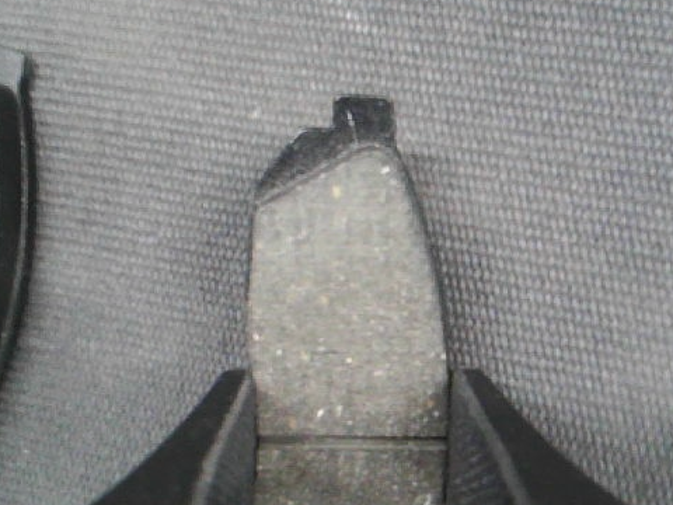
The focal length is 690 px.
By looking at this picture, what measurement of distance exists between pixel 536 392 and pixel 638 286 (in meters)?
0.028

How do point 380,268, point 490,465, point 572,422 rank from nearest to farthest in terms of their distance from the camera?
point 490,465, point 380,268, point 572,422

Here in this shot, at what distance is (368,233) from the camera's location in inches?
4.33

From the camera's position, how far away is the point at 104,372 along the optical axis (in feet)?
0.505

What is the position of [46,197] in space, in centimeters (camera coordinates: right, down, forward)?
(-6.4, -1.2, 15.6)

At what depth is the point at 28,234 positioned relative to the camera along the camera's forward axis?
0.154m

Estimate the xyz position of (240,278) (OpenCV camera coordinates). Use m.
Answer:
(-0.020, 0.005, 0.146)

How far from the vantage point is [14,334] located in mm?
157

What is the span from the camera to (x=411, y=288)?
11.1 centimetres

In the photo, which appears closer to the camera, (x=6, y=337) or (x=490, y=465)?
(x=490, y=465)

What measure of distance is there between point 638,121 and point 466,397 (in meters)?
0.065

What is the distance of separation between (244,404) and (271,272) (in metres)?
0.021

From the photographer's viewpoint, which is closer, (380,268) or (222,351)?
(380,268)

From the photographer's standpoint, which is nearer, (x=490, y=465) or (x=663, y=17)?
(x=490, y=465)

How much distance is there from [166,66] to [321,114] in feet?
0.117

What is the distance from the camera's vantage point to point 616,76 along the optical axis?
0.131 meters

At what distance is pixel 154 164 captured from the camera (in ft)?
0.492

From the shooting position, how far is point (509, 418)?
98 mm

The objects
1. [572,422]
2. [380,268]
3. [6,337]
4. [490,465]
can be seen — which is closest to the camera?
[490,465]

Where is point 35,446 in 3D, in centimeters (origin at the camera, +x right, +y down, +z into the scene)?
(-6.7, 4.3, 15.8)

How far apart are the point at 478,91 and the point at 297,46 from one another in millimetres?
38

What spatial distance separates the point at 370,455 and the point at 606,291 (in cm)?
5.5

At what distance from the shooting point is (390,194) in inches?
4.31
